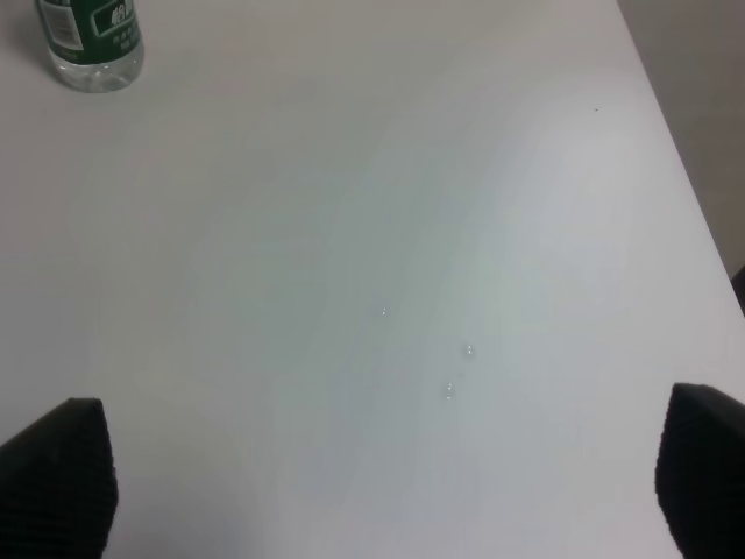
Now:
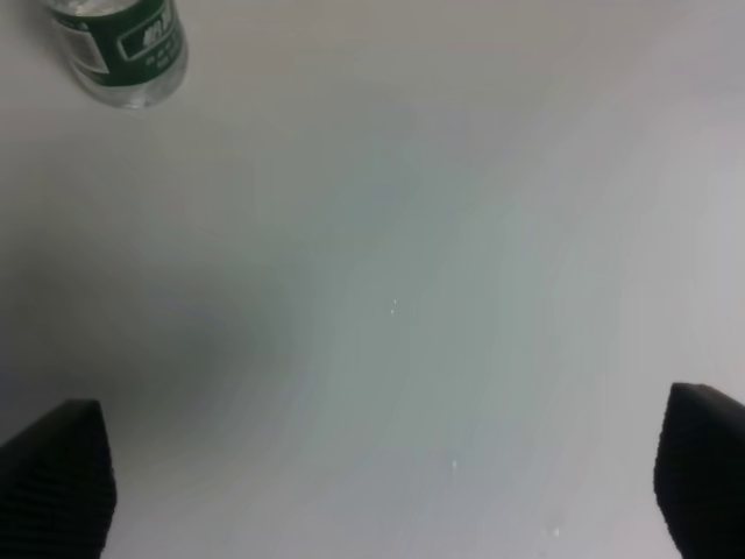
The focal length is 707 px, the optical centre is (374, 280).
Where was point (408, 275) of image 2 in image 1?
[343, 180]
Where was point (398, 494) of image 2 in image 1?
[342, 314]
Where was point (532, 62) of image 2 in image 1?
[427, 56]
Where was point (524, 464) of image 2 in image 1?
[439, 293]
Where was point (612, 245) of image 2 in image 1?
[495, 160]
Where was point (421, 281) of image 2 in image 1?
[354, 183]
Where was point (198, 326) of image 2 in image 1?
[181, 212]
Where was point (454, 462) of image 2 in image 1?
[385, 293]
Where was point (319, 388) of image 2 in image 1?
[277, 249]
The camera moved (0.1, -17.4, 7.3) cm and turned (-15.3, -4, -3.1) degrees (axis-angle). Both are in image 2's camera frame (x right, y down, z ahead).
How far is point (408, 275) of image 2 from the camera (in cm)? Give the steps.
Match in image 1: (343, 180)
Lens distortion: small
With the camera's turn undone = (343, 180) rotated by (15.3, 4, 3.1) degrees = (403, -25)
Parallax in y = -25 - 275 = -300 px
Pixels from centre = -25 - 280 = -305 px
Depth = (focal length * move down - pixels from centre * move ahead) / parallax = (707 * (-17.4) - (-305) * 7.3) / (-300) = (-12301.8 - (-2226.5)) / (-300) = -10075.3 / (-300) = 33.6 cm
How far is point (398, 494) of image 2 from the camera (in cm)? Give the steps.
Match in image 1: (342, 314)
Lens distortion: small
With the camera's turn undone = (342, 314) rotated by (15.3, 4, 3.1) degrees = (395, 122)
Parallax in y = 122 - 494 = -372 px
Pixels from centre = 122 - 280 = -158 px
Depth = (focal length * move down - pixels from centre * move ahead) / parallax = (707 * (-17.4) - (-158) * 7.3) / (-372) = (-12301.8 - (-1153.4)) / (-372) = -11148.4 / (-372) = 30.0 cm
